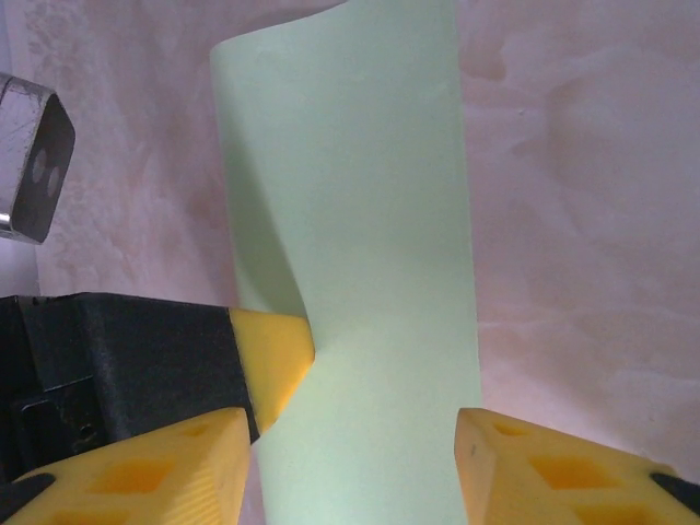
> I'm trying to figure out how much farther back the surface at x=33, y=151 is than the surface at x=669, y=105. Any idea?
4.5 cm
> What's the extra depth of the surface at x=389, y=403 beyond the surface at x=582, y=349?
4.4 cm
> Report the depth value at the surface at x=622, y=118.
8.7 cm
> Checking: how far is the surface at x=128, y=121 from my camera right now?
26.5 cm
> I'd like to know the distance between the surface at x=669, y=105 and the surface at x=582, y=349.
5.3 cm
> Report the depth value at the surface at x=281, y=97.
16.0 cm
